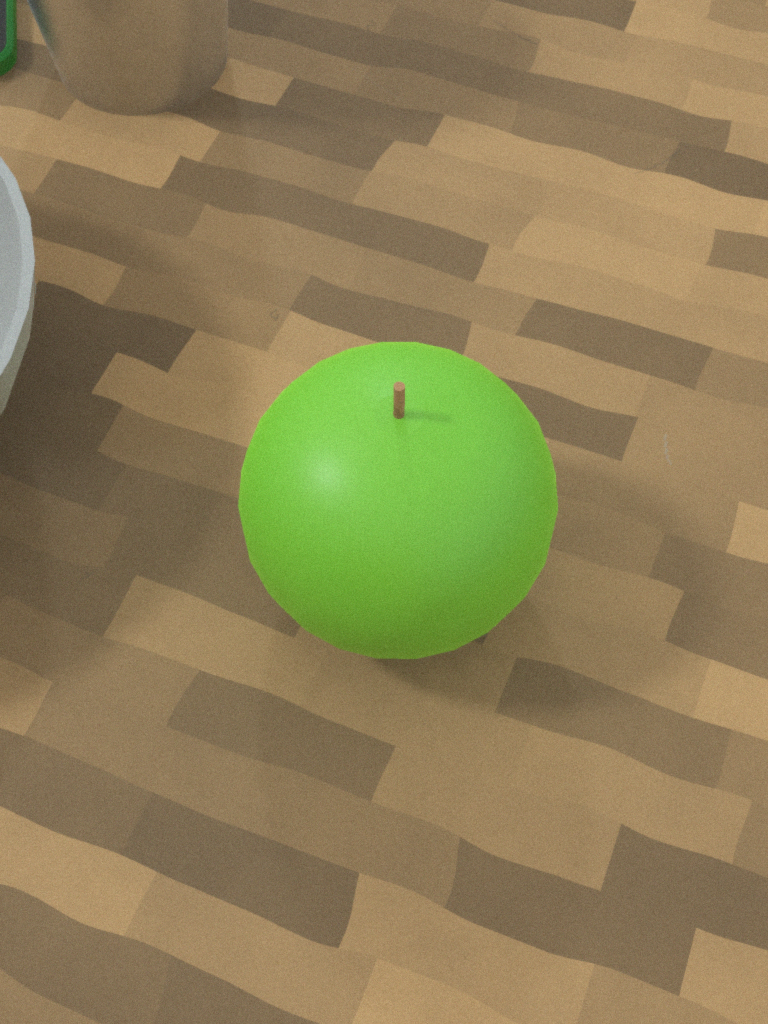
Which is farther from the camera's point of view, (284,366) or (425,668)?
(284,366)

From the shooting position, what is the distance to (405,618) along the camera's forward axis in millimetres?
269

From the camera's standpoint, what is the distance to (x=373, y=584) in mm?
263

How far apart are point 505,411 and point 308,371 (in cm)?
4.9

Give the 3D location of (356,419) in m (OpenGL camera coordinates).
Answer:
(-0.006, 0.020, -0.266)

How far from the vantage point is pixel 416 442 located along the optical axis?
262mm

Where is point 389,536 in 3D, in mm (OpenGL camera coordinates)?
(1, -5, -259)

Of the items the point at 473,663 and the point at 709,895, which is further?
the point at 473,663

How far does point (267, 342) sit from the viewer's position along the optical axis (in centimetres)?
36.8

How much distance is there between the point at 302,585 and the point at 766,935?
5.23 inches

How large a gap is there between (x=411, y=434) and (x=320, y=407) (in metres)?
0.023

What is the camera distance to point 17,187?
0.324 meters

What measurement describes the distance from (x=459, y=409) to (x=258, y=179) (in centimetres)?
17.2

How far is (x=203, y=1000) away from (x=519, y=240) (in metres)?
0.245

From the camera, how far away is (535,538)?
0.275 meters

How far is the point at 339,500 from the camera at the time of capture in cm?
26.1

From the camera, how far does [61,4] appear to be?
380 millimetres

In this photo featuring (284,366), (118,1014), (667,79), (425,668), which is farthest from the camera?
(667,79)

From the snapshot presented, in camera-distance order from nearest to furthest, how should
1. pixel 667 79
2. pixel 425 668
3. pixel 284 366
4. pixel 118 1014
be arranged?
pixel 118 1014, pixel 425 668, pixel 284 366, pixel 667 79

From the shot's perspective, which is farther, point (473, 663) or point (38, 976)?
point (473, 663)

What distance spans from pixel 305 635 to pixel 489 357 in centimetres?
10.6

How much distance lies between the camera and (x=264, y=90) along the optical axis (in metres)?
0.427

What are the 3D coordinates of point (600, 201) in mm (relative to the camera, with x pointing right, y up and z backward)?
(71, 102, -398)
